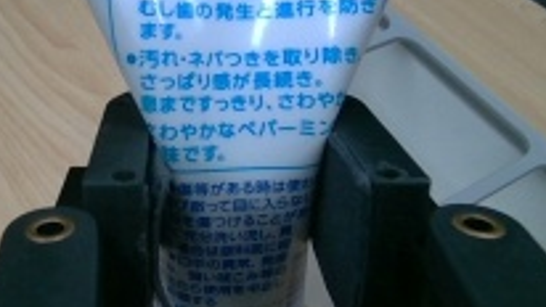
### Range to the tube at (247, 1) in centimeters?
about 7.8 centimetres

### Range to the surface at (147, 289) in centimeters?
about 7.7 centimetres

### Range to the tray at (473, 133) in centimeters?
about 25.8 centimetres

### Range to the surface at (25, 120) in centimeters?
about 33.3 centimetres

### Range to the surface at (120, 1) in centimeters?
about 7.5 centimetres

### Range to the surface at (372, 165) in centimeters?
about 8.0 centimetres

### Is the surface at (528, 19) less than 28 centimetres out from the lens? Write 1 for yes and 0 for no.
0

